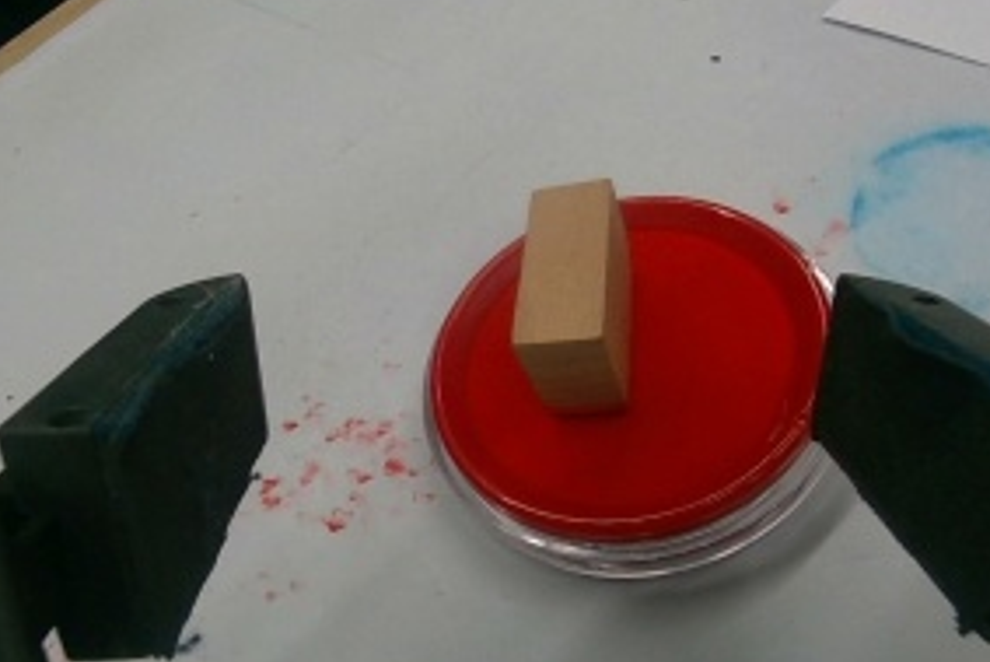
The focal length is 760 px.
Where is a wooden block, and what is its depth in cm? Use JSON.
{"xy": [571, 295], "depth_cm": 12.3}
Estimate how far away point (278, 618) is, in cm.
15.0
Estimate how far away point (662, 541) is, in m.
0.122
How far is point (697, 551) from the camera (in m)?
0.126
